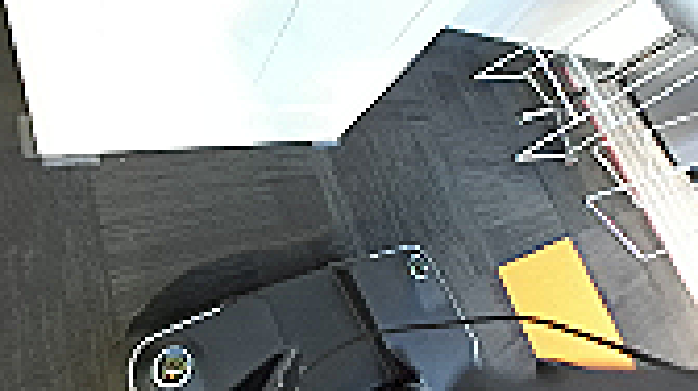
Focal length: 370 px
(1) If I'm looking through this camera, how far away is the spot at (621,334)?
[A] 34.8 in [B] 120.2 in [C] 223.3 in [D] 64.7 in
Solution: D
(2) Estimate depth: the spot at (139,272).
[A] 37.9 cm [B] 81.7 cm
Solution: B
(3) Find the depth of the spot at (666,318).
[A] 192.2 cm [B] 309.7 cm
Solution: A
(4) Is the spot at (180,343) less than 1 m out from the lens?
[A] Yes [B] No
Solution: A
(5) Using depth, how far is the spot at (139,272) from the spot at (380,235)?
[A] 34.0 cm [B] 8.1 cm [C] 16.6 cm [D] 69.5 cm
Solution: D
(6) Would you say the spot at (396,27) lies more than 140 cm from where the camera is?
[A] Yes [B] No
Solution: B
